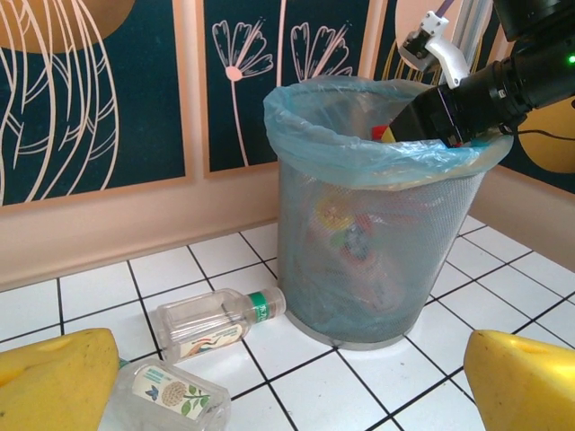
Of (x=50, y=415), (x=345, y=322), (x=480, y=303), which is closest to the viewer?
(x=50, y=415)

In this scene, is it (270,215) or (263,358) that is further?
(270,215)

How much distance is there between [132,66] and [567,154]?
776 millimetres

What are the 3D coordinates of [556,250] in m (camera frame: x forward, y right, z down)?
(0.710, 0.547, 0.066)

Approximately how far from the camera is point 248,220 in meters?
0.722

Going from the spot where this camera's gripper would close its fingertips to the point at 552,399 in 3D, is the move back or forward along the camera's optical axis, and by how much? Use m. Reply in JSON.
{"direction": "back", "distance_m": 0.029}

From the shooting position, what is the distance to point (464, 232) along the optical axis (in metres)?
0.729

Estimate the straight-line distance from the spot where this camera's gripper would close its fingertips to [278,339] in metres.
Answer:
0.394

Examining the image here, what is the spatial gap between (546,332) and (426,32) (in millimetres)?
454

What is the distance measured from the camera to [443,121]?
0.351 metres

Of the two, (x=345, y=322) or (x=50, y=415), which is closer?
(x=50, y=415)

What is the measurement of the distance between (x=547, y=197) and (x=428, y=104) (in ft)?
1.734

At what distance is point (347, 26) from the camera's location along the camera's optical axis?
629mm

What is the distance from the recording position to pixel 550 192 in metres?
0.705

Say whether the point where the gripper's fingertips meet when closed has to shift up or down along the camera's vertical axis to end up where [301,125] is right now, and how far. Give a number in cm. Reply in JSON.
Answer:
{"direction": "up", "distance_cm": 11.9}

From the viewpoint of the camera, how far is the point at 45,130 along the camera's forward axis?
0.471m

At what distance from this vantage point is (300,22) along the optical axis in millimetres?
581

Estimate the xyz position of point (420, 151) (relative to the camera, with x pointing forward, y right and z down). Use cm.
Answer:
(29.0, 11.0, -5.4)

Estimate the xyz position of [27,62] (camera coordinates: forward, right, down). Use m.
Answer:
(0.429, -0.315, -0.189)

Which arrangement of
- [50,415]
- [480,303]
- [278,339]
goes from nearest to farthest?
[50,415] < [278,339] < [480,303]

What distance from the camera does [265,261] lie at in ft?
1.981

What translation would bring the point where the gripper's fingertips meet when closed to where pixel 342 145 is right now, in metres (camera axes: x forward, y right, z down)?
(0.208, 0.047, -0.095)

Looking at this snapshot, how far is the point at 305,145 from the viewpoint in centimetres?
32.3

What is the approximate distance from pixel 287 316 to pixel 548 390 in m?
0.447

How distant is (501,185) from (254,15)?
62.8 cm

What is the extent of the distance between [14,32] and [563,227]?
0.940m

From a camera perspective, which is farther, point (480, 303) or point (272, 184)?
point (272, 184)
